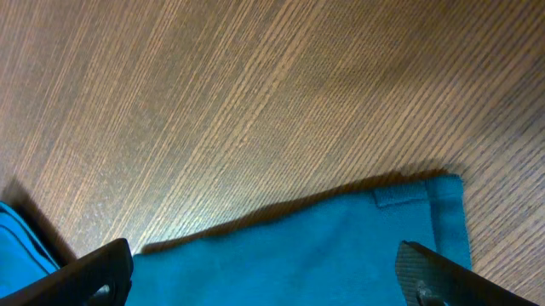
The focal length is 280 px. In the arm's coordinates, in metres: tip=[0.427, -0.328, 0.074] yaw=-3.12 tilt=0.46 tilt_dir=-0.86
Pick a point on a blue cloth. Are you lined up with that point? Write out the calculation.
Blue cloth: at (312, 258)
Spot straight below the gripper: (309, 198)
Offset right in the picture: about 0.002 m
Offset up in the picture: about -0.039 m
Picture right, in the arm's axes = (cos(yaw), sin(yaw)) = (cos(-3.12), sin(-3.12)) = (-1.000, -0.022)
Picture up, in the arm's axes = (-sin(yaw), cos(yaw)) = (0.022, -1.000)
Move = offset right * picture right + offset up * picture up = 0.002 * (-1.000, -0.022) + (-0.039) * (0.022, -1.000) = (-0.003, 0.039) m
Target = tip + move = (0.427, -0.328) + (-0.003, 0.039) = (0.424, -0.289) m
Distance to move = sqrt((-0.003)^2 + 0.039^2) = 0.039 m
Lined up (within 0.02 m)? 0.039 >= 0.02, so no
